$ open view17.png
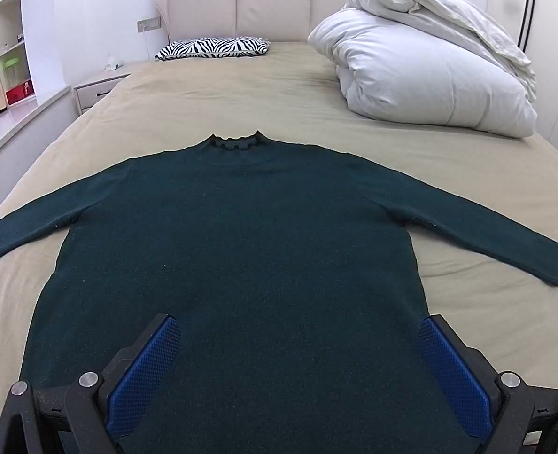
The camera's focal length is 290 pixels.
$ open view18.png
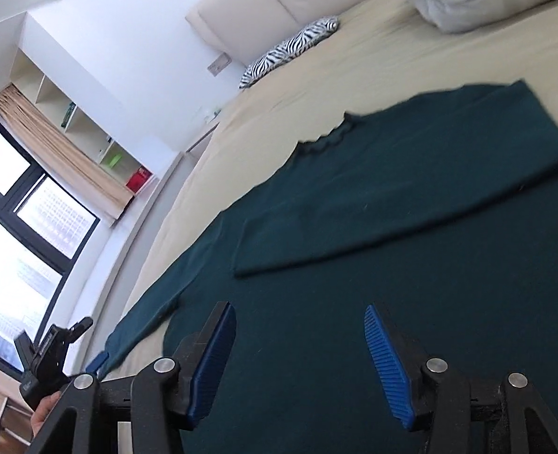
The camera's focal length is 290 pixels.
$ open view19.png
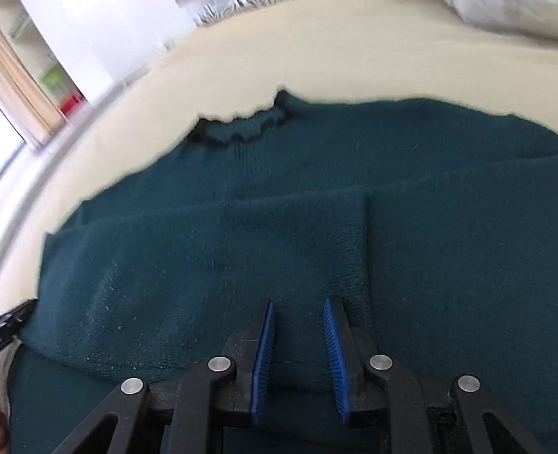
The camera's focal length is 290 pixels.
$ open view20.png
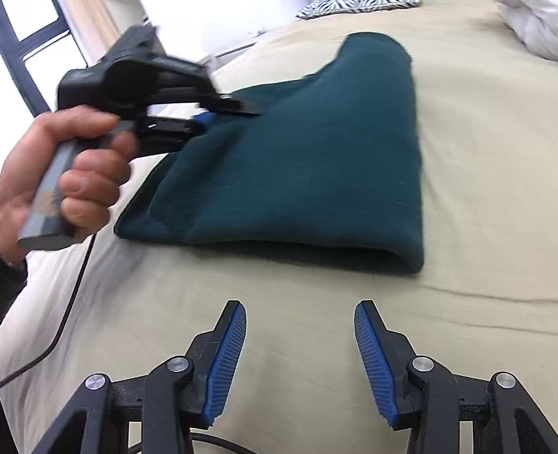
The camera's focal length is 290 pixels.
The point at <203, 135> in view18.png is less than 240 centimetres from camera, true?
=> Yes
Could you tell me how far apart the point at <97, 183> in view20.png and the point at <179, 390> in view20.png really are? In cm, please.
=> 14.8 centimetres
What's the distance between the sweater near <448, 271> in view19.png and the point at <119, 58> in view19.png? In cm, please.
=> 216.0 centimetres
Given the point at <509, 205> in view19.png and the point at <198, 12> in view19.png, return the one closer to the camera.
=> The point at <509, 205> in view19.png
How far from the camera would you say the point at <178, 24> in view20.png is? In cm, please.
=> 155.5 centimetres
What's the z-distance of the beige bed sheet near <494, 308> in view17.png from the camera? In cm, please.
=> 29.7 centimetres
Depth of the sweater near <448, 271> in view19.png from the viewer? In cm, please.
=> 9.7 centimetres
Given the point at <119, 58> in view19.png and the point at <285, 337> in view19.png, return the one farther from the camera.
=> The point at <119, 58> in view19.png
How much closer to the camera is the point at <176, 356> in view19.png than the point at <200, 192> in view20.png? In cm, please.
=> 8.1 centimetres
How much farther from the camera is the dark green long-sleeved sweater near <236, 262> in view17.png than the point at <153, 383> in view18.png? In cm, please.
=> 27.9 centimetres
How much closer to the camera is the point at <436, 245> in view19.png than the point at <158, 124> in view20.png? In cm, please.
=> 11.8 centimetres
